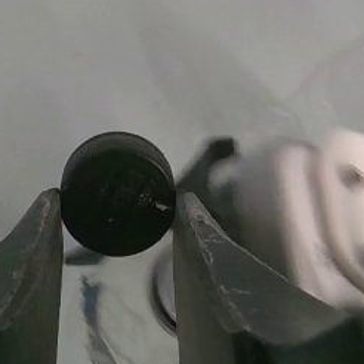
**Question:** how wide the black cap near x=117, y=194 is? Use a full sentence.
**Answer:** Edge to edge, the black cap near x=117, y=194 spans 28 mm.

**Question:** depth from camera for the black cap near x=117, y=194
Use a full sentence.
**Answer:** The range from the camera to the black cap near x=117, y=194 is 140 mm.

